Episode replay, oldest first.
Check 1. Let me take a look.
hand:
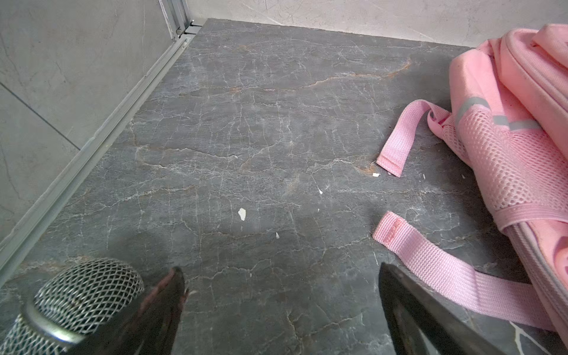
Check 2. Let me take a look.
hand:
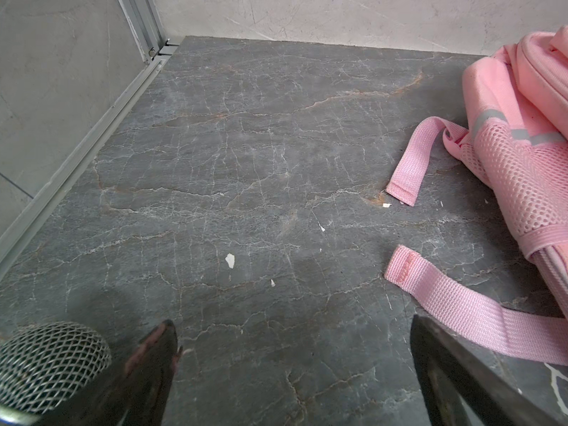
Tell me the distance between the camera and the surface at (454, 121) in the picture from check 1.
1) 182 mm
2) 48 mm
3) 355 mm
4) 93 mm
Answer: 1) 182 mm
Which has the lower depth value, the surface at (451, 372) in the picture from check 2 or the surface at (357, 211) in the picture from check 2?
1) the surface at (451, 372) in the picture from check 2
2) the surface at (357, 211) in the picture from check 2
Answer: 1) the surface at (451, 372) in the picture from check 2
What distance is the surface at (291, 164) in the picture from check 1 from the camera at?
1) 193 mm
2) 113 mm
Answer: 1) 193 mm
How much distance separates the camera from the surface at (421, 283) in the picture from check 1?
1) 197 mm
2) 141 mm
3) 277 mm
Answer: 2) 141 mm
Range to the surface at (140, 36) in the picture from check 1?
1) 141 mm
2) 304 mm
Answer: 2) 304 mm
